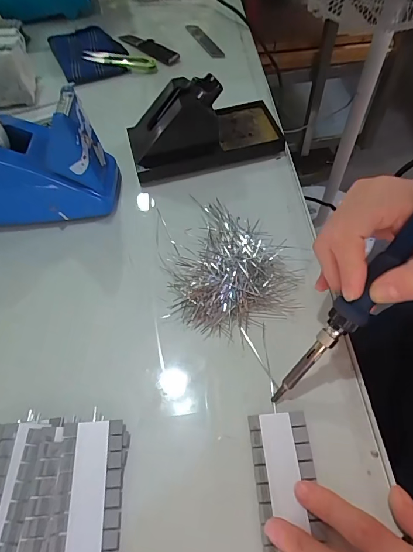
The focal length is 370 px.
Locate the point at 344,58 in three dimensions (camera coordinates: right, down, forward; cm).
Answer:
(43.2, -67.9, 114.4)

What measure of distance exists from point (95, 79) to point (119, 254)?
0.29 metres

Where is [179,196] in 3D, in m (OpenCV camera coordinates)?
(-0.028, -0.080, 0.374)

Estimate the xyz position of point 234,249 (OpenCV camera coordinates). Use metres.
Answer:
(0.025, -0.024, 0.328)

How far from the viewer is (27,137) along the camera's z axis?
13.22 inches

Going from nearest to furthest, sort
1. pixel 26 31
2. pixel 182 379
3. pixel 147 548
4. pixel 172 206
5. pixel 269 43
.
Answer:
pixel 147 548 → pixel 182 379 → pixel 172 206 → pixel 26 31 → pixel 269 43

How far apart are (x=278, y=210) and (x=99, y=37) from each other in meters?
0.39

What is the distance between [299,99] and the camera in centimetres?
127.5

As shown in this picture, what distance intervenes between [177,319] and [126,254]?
0.09 metres

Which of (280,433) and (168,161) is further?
(168,161)

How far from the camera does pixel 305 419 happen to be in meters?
0.25

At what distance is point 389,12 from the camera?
680mm

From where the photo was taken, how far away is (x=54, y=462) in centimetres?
24.1

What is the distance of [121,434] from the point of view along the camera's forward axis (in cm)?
25.4

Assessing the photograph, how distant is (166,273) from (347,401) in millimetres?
174

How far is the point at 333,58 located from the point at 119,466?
128.7 centimetres

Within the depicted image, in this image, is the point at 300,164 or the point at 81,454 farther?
the point at 300,164

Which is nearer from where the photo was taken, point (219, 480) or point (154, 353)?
point (219, 480)

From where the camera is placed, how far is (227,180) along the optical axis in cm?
38.1

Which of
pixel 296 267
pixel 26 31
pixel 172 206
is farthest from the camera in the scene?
pixel 26 31

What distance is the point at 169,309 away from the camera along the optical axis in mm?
302

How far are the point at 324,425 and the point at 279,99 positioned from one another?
1231 mm

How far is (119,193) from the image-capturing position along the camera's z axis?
0.38 m
